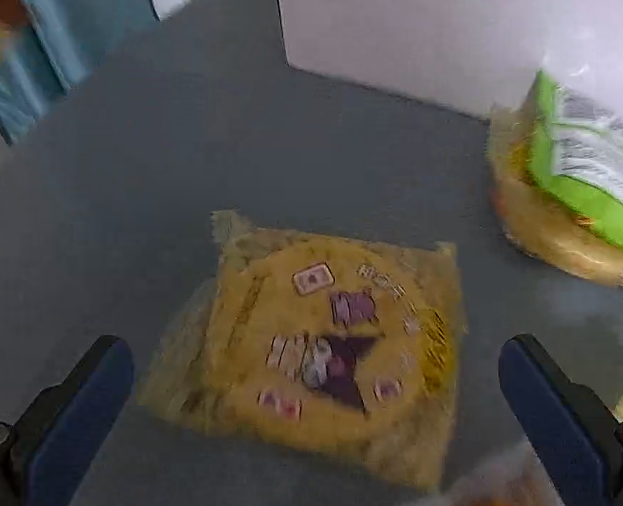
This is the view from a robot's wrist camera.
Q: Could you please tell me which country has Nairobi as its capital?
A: Nairobi is the capital of Kenya.
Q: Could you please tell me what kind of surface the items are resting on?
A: A plain dark grey surface
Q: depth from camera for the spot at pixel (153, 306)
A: around 165 millimeters
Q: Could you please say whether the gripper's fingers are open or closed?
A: Open
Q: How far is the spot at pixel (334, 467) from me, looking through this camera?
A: around 129 millimeters
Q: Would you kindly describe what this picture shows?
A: A round yellowish item with a cartoon character design lies in a clear wrapper between two gripper fingers, with a green-labelled package and a large white object nearby.
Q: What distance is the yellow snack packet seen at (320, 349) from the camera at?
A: around 133 millimeters
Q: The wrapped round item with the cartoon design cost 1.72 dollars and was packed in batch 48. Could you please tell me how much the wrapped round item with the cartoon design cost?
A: It cost 1.72 dollars.
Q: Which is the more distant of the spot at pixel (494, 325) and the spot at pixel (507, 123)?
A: the spot at pixel (507, 123)
